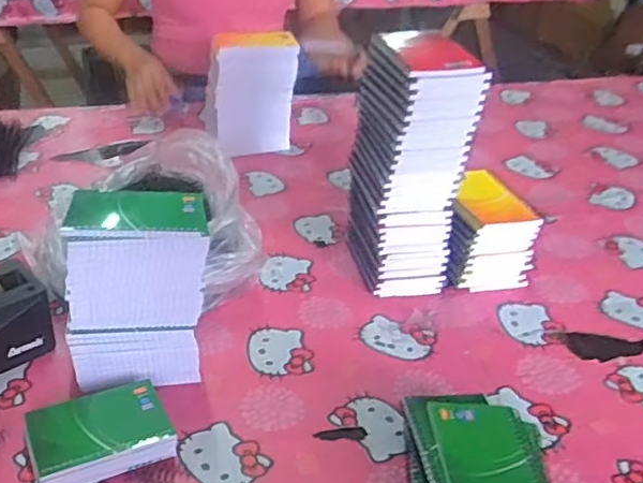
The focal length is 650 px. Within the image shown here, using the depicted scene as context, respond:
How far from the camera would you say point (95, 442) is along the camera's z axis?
1.873 feet

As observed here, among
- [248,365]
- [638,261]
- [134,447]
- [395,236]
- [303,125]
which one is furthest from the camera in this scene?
[303,125]

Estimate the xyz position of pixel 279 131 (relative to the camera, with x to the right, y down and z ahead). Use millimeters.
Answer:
(-82, -192, 1180)

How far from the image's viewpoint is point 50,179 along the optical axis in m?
1.024

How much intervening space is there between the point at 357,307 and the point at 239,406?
235 mm

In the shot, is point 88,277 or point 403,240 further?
point 403,240

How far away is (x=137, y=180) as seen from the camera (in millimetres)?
841

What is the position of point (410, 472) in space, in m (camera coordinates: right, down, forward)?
(0.080, 0.217, 0.621)

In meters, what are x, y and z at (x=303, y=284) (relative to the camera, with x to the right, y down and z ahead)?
(-0.028, 0.059, 0.879)

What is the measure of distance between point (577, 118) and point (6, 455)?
1.265 meters

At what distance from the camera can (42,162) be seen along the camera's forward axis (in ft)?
3.492

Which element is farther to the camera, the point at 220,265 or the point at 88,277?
the point at 220,265

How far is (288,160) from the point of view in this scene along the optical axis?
1179 mm

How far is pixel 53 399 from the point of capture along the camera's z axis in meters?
0.652

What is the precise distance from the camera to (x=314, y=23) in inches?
58.44

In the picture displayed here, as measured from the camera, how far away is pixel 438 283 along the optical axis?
901 millimetres

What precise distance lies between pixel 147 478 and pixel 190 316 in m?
0.164

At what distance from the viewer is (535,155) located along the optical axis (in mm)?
1337

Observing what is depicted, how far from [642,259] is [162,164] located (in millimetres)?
716

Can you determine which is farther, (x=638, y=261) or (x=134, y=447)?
(x=638, y=261)

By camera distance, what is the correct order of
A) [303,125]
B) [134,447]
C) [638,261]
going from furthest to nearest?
[303,125] → [638,261] → [134,447]

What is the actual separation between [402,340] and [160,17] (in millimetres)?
898

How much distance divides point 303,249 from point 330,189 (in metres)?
0.177
